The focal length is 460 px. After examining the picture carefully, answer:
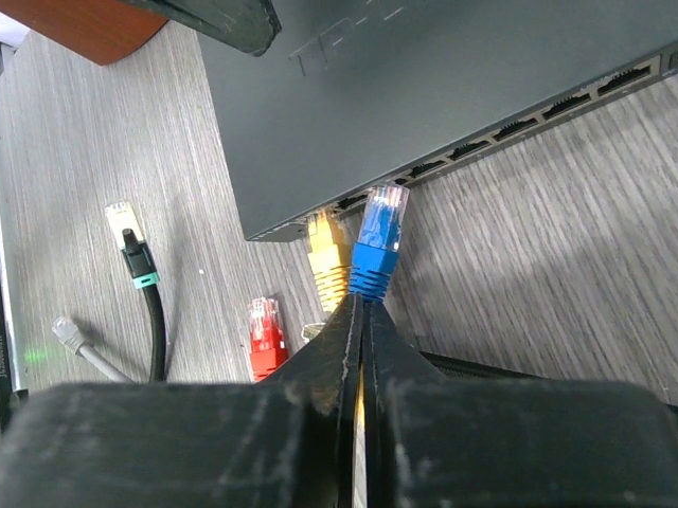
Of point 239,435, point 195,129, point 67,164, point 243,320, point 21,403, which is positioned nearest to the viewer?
point 239,435

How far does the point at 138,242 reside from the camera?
0.751ft

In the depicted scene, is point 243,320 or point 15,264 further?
point 15,264

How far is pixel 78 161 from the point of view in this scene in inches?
12.73

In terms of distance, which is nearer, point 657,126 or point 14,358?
point 657,126

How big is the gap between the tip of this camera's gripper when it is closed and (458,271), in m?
0.03

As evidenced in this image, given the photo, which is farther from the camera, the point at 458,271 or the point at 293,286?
the point at 293,286

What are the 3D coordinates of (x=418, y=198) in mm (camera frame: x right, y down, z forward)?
(29, -20, 162)

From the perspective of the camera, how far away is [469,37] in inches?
4.90

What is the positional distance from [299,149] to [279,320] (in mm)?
76

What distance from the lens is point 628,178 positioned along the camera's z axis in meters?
0.12

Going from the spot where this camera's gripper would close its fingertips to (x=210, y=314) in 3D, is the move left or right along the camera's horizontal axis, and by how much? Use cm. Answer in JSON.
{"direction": "left", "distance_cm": 7.0}

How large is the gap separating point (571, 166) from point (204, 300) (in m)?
0.18

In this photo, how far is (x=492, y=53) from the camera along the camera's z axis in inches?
4.75

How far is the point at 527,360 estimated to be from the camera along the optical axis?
136 millimetres

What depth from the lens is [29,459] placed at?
0.107 feet

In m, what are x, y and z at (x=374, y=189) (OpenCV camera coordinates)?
(0.012, -0.021, 0.147)

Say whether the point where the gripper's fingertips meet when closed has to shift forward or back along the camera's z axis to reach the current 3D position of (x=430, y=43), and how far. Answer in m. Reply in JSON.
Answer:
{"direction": "back", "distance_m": 0.018}

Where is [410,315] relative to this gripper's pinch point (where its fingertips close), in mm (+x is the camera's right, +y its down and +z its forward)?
(18, 5, 12)

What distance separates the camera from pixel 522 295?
0.452 feet

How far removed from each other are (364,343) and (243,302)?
0.12 meters

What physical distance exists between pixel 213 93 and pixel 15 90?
31.1 centimetres

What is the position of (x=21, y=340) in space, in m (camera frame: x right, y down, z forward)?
(-0.242, 0.066, 0.366)

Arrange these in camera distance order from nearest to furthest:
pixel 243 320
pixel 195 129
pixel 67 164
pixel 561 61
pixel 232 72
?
1. pixel 561 61
2. pixel 232 72
3. pixel 243 320
4. pixel 195 129
5. pixel 67 164

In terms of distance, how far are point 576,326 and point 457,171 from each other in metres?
0.06

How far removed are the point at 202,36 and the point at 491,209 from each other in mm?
141

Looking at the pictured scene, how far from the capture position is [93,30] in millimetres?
267
